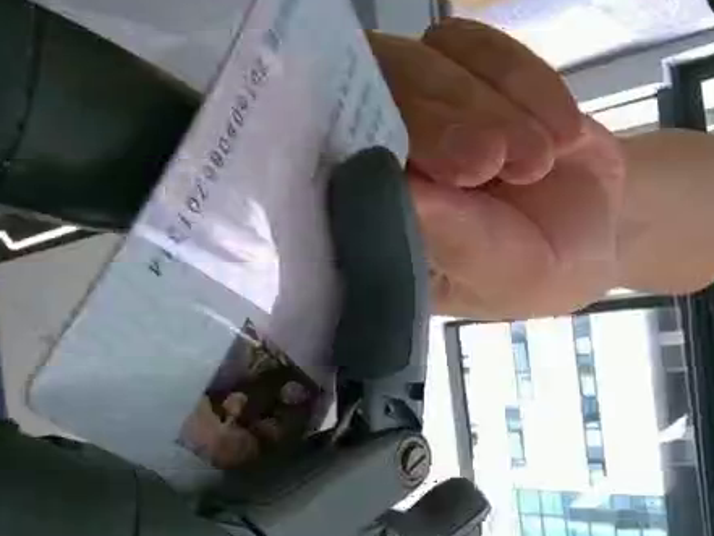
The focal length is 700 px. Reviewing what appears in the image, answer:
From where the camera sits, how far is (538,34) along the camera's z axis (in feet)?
9.26

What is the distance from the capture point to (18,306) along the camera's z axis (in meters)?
4.59

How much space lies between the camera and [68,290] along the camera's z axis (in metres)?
4.37

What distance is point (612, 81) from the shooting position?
126.19 inches

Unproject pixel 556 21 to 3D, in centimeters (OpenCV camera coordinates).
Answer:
(75.9, -93.3, 272.6)

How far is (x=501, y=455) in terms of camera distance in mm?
4015

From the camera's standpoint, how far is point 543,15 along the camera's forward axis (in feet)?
8.66

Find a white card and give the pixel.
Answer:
[222, 250]

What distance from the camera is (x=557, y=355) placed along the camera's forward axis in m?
3.81

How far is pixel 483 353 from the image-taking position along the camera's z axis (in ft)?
13.29
